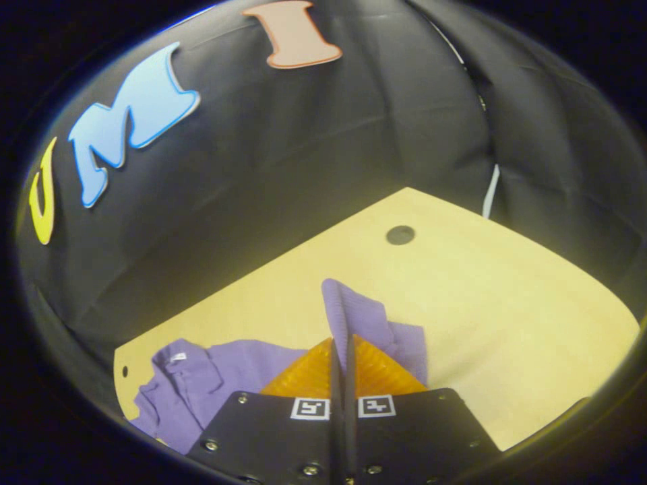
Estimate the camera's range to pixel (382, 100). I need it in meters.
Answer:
0.378 meters.
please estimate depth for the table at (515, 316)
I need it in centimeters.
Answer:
15.8 centimeters.
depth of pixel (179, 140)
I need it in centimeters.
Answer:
28.4 centimeters.
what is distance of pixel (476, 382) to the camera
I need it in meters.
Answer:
0.128 meters.
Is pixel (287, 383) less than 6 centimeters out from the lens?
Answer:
No.
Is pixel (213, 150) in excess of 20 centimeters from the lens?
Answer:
Yes.
